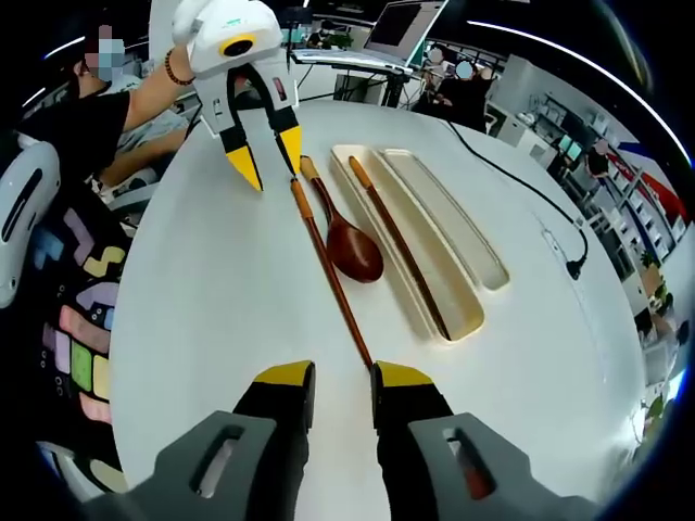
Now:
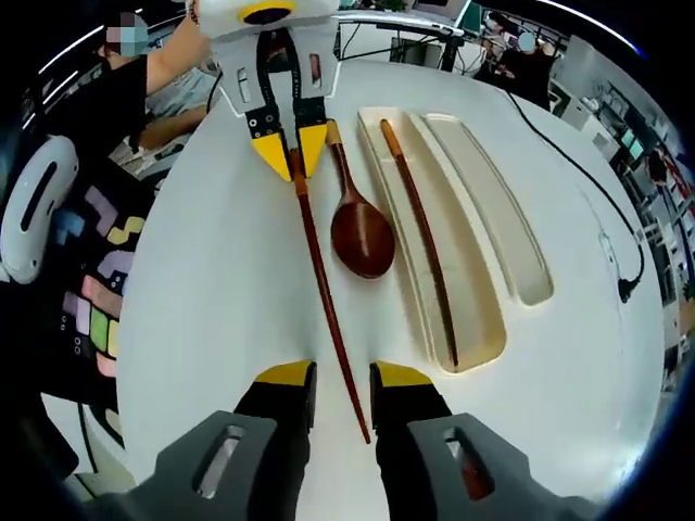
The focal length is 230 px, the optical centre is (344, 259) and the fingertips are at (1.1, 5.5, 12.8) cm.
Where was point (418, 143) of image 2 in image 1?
[383, 175]
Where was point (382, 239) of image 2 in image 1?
[373, 253]
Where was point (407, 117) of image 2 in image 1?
[372, 154]
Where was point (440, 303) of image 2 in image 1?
[424, 298]
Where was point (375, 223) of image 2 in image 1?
[365, 240]
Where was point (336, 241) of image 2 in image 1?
[333, 257]
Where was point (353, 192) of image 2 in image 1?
[338, 218]
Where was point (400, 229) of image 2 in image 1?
[387, 245]
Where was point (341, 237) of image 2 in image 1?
[337, 254]
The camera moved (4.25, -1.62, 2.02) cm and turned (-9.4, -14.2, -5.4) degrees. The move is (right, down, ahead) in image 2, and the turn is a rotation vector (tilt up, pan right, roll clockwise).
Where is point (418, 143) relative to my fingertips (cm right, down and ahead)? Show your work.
Match in image 1: (383, 175)
Lens distortion: too large to triangulate
Estimated depth ≈ 19.0 cm
Right of the camera ≈ 7.1 cm
Down from the camera ≈ -11.0 cm
Offset = (right, down, depth) − fingertips = (7.1, -11.0, 19.0) − (1.1, 5.5, 12.8) = (6.0, -16.5, 6.2) cm
Between the fingers? no
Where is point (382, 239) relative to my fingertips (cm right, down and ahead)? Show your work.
Match in image 1: (373, 253)
Lens distortion: small
Without the rotation = (373, 253) rotated by (9.4, 14.2, 5.4) degrees = (438, 219)
Shift in x = 438 − 382 = 56 px
Pixels from centre = 438 − 344 = 94 px
Depth = (focal length × move right − pixels from centre × move ahead) / shift = (230 × 4.25 − 94 × 2.02) / 56 = (977.5 − 189.88) / 56 = 787.62 / 56 = 14.1 cm
Right of the camera = (x − centre x) × depth / focal length = (382 − 344) × 14.1 / 230 = 2.3 cm
Down from the camera = (y − centre y) × depth / focal length = (239 − 259) × 14.1 / 230 = -1.2 cm
Offset = (right, down, depth) − fingertips = (2.3, -1.2, 14.1) − (1.1, 5.5, 12.8) = (1.2, -6.7, 1.3) cm
Between the fingers? no
